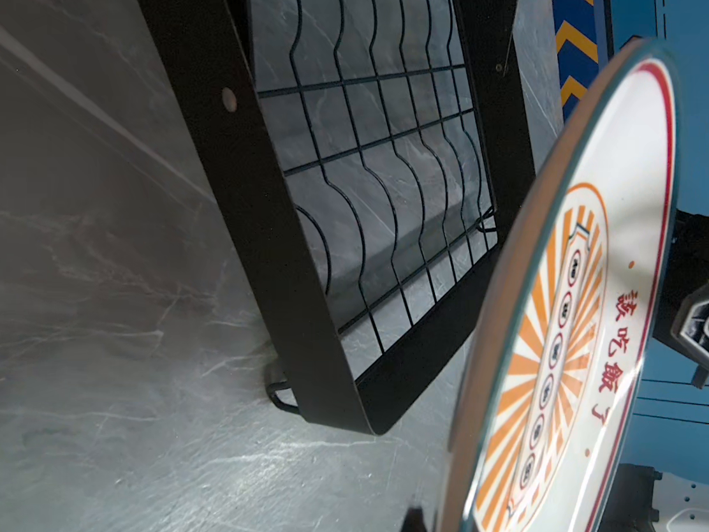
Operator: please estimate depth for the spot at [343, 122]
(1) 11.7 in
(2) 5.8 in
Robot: (1)
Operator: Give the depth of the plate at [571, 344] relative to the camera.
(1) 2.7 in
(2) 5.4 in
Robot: (2)
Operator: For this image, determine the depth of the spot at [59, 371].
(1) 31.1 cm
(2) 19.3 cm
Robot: (2)
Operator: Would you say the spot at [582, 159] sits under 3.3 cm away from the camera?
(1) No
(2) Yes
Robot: (1)
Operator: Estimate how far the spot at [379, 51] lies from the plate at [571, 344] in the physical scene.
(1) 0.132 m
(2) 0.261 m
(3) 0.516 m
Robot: (2)
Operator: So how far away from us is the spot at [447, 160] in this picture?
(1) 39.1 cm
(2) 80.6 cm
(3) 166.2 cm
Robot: (1)
